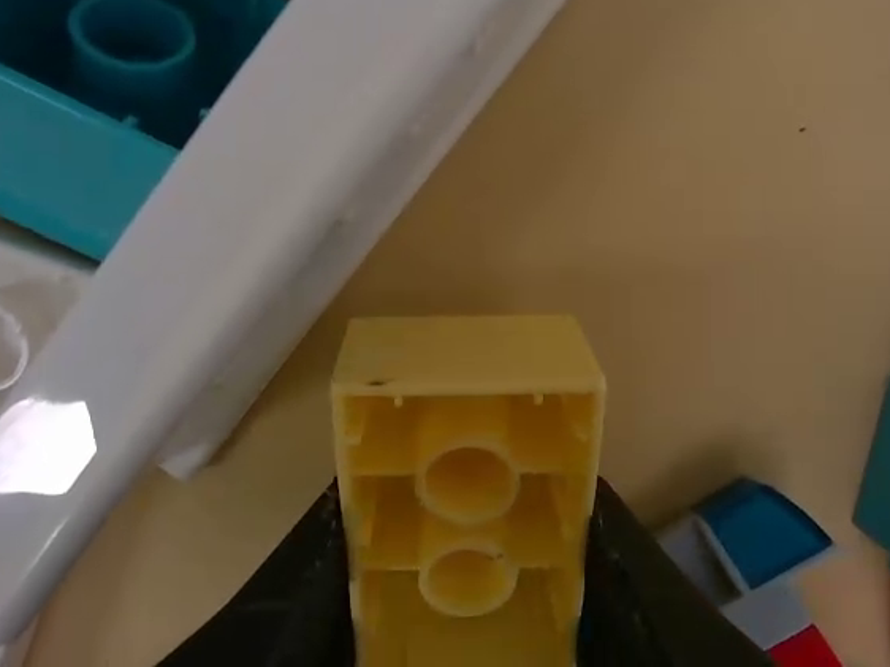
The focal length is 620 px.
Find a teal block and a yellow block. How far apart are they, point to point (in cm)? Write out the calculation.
Teal block: at (68, 143), depth ≈ 7.3 cm
Yellow block: at (469, 360), depth ≈ 8.1 cm
Offset across the image ≈ 5.5 cm
Depth offset = 8.1 - 7.3 = 0.8 cm
Distance = √(offset across the image² + depth offset²) = √(5.5² + 0.8²) = 5.6 cm
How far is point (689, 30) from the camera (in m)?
0.095
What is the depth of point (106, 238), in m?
0.075
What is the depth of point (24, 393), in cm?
7.1
